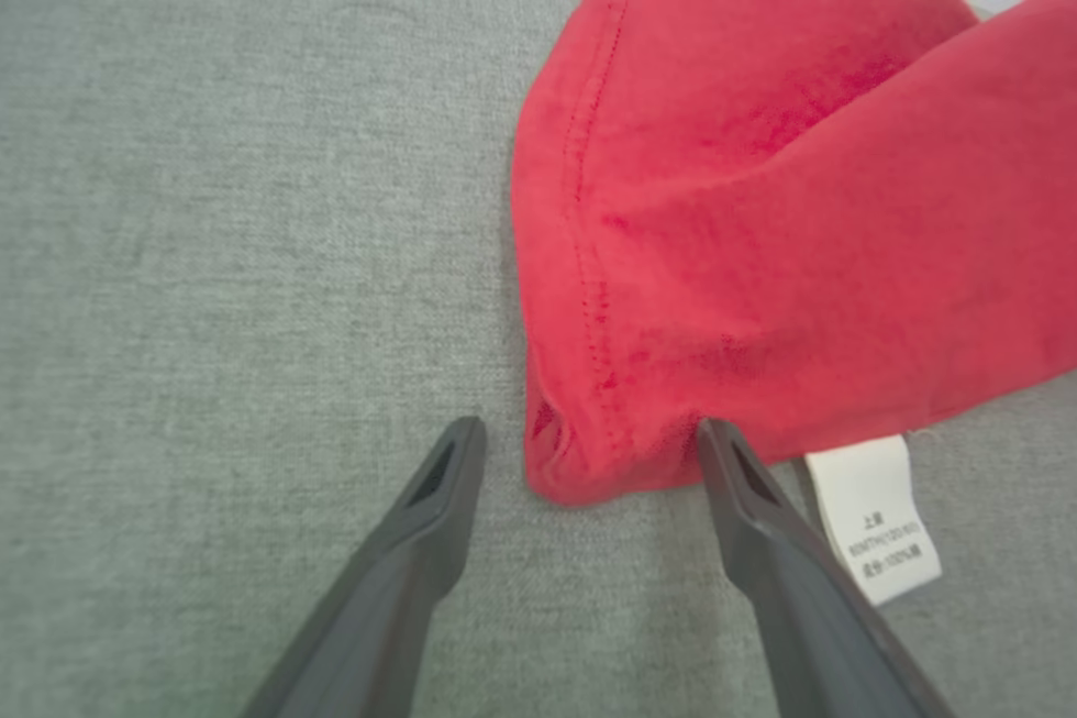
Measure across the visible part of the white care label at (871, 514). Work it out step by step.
True span ≈ 3.0 cm
Edge pixels: (851, 445), (895, 596)
Apparent span = √((895 − 851)² + (596 − 445)²) = 157 px
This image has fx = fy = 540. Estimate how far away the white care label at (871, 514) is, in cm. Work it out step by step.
Distance = focal length × true span ÷ apparent span = 540 × 3.0 ÷ 157 = 10.3 cm
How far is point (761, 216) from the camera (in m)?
0.12
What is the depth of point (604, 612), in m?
0.09
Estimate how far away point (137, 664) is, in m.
0.07
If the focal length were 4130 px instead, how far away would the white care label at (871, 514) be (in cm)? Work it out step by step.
Distance = focal length × true span ÷ apparent span = 4130 × 3.0 ÷ 157 = 78.9 cm
